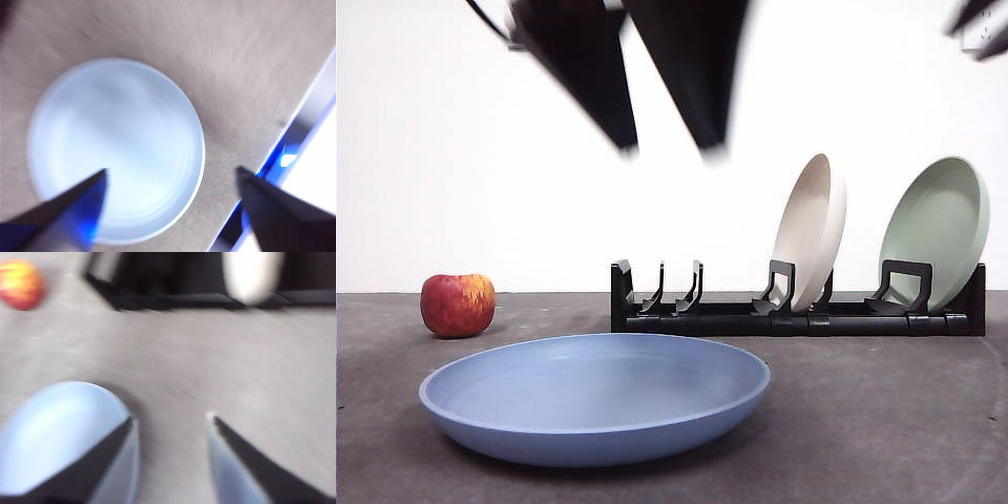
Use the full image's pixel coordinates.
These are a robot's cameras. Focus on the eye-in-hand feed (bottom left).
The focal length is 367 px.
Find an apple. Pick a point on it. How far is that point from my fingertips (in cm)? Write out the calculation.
Where the fingertips would meet: at (175, 425), depth ≈ 13.4 cm
Apple: at (16, 284), depth ≈ 53.0 cm
Forward = object depth − fingertip depth = 53.0 − 13.4 = 39.6 cm
Right of the fingertips ≈ -22.8 cm
Down from the fingertips ≈ -12.7 cm
Total distance = √(forward² + right² + down²) = √(39.6² + (-22.8)² + (-12.7)²) = 47.4 cm
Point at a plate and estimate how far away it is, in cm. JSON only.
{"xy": [55, 433], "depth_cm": 45.0}
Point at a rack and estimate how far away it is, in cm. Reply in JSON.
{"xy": [177, 266], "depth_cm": 48.1}
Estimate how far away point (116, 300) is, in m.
0.48
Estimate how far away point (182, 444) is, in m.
0.38
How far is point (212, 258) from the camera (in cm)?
46.5
